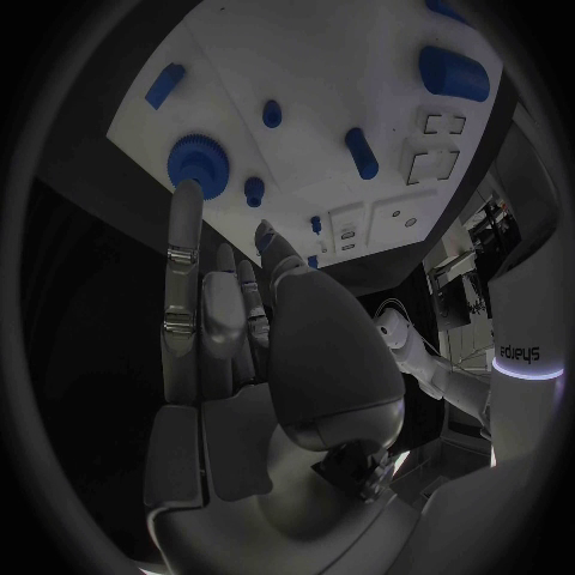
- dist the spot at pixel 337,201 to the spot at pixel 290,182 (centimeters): 7.6
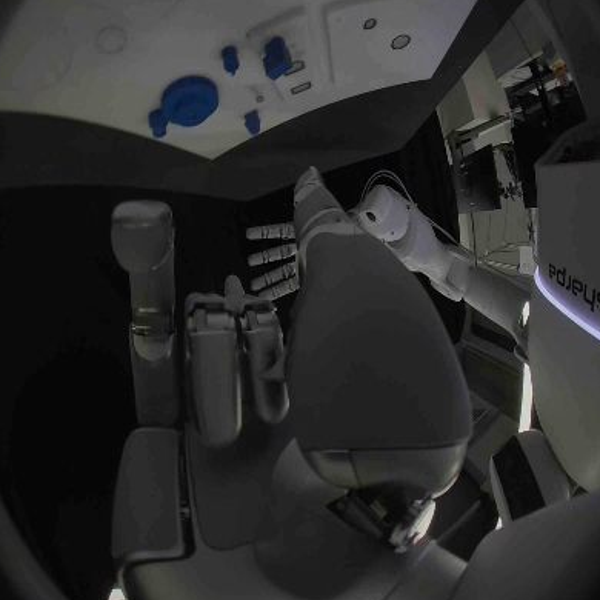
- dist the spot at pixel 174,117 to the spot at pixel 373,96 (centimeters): 28.1
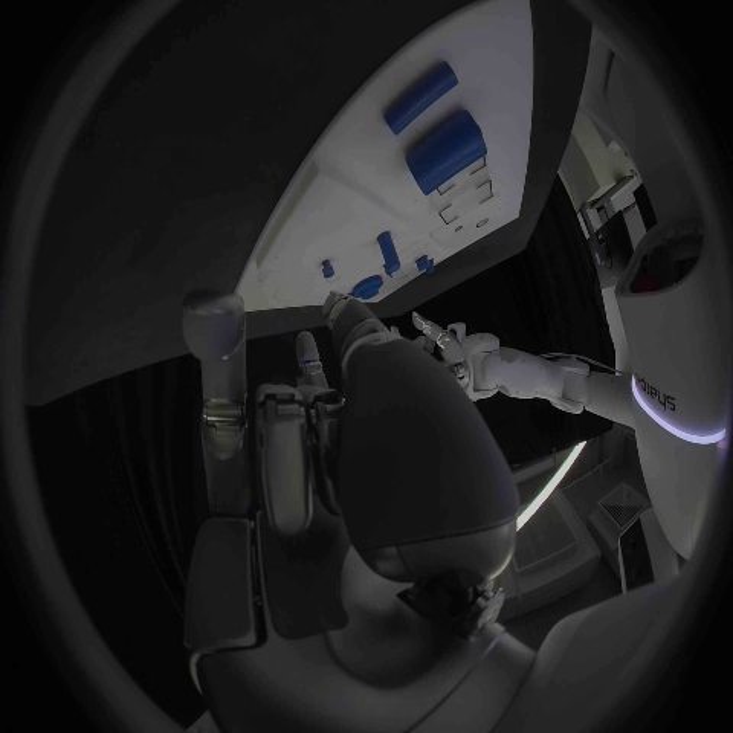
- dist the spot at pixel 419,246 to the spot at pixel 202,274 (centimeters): 31.1
